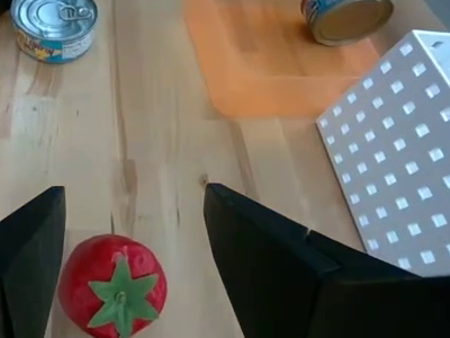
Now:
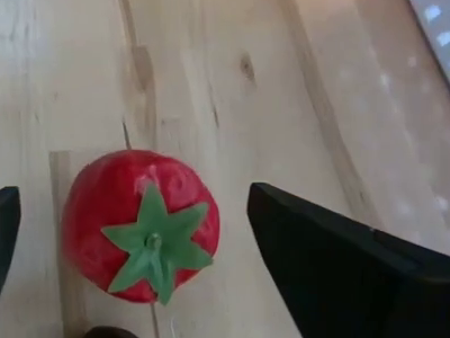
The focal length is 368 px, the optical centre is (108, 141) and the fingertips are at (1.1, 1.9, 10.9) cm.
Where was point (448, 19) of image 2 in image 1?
[347, 165]
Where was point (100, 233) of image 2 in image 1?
[87, 285]
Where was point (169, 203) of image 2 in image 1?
[133, 272]
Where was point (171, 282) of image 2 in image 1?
[129, 327]
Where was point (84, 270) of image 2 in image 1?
[73, 312]
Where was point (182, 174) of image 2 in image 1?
[145, 254]
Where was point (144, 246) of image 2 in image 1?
[114, 299]
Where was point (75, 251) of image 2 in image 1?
[69, 299]
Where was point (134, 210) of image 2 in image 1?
[110, 273]
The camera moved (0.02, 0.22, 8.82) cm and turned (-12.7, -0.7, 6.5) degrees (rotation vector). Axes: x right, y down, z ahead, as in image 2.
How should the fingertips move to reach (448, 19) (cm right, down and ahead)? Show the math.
Match in image 1: (347, 165)
Lens distortion: small
Corrected for the turn = (347, 165) rotated by (12.7, 0.7, -6.5) degrees = (354, 54)
Parallax in x = 354 - 448 = -94 px
Pixels from centre = 354 - 108 = 246 px
Depth = (focal length * move right - pixels from centre * move ahead) / parallax = (368 * 0.02 - 246 * 8.82) / (-94) = (7.36 - 2169.72) / (-94) = -2162.36 / (-94) = 23.0 cm
Right of the camera: about 21.6 cm
Down from the camera: about -7.7 cm
Offset = (right, down, depth) - fingertips = (21.6, -7.7, 23.0) - (1.1, 1.9, 10.9) = (20.5, -9.6, 12.1) cm
Between the fingers? no
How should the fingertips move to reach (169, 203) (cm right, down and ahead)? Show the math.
Match in image 1: (133, 272)
Lens distortion: small
Corrected for the turn = (133, 272) rotated by (12.7, 0.7, -6.5) degrees = (146, 182)
Parallax in x = 146 - 169 = -23 px
Pixels from centre = 146 - 108 = 38 px
Depth = (focal length * move right - pixels from centre * move ahead) / parallax = (368 * 0.02 - 38 * 8.82) / (-23) = (7.36 - 335.16) / (-23) = -327.8 / (-23) = 14.3 cm
Right of the camera = (x - centre x) * depth / focal length = (169 - 108) * 14.3 / 368 = 2.4 cm
Down from the camera = (y - centre y) * depth / focal length = (203 - 141) * 14.3 / 368 = 2.4 cm
Offset = (right, down, depth) - fingertips = (2.4, 2.4, 14.3) - (1.1, 1.9, 10.9) = (1.3, 0.5, 3.4) cm
Between the fingers? no
